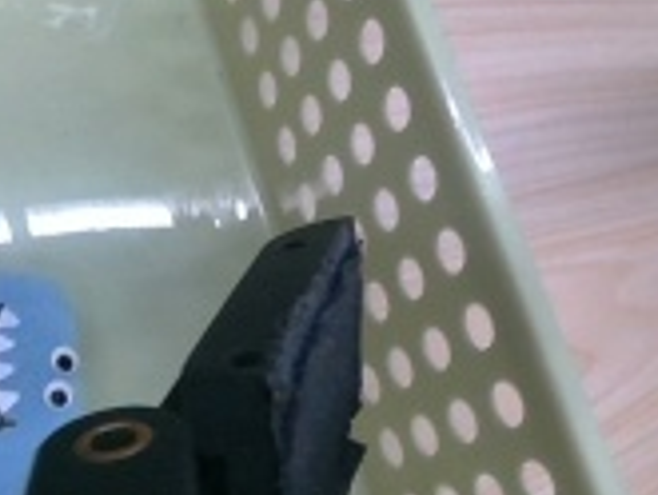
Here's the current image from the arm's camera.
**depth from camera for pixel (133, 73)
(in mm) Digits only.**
229

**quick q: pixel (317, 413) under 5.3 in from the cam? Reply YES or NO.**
YES

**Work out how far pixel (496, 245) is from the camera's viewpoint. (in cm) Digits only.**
15

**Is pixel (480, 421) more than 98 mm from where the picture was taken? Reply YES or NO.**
YES

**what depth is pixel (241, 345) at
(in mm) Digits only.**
76

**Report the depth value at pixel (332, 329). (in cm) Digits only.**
9

